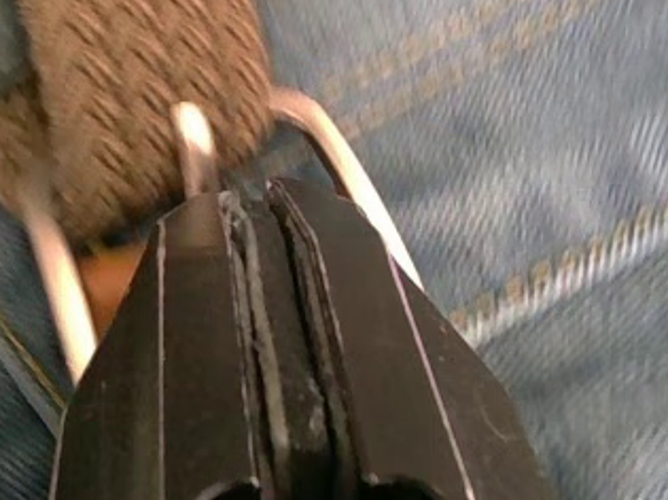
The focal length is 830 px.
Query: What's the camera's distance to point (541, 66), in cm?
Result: 12.2cm, roughly.
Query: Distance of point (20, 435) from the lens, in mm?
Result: It's roughly 101mm from the lens.
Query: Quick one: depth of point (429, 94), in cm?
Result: 11.9cm or so.
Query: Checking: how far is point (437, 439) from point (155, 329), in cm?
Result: ~2.2cm
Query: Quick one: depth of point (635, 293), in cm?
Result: Depth: 11.0cm.
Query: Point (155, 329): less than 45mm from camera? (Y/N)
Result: N
